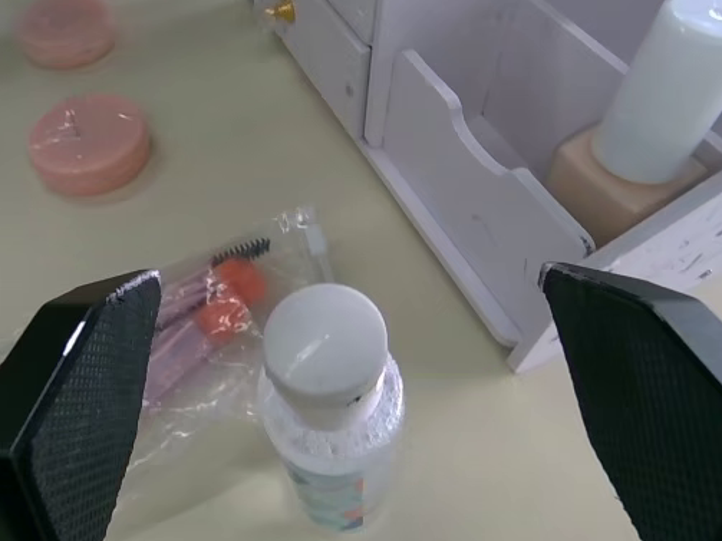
how wide would u say the pale pink disc located at x=89, y=145 is
(in cm) Answer: 5.4 centimetres.
Give me the range from the camera to the organizer. (in cm) Answer: 24.0 centimetres.
Tell me how far it is between the gold knob located at x=284, y=10 and the pale pink disc located at x=89, y=145. (in cm) Answer: 11.4 centimetres.
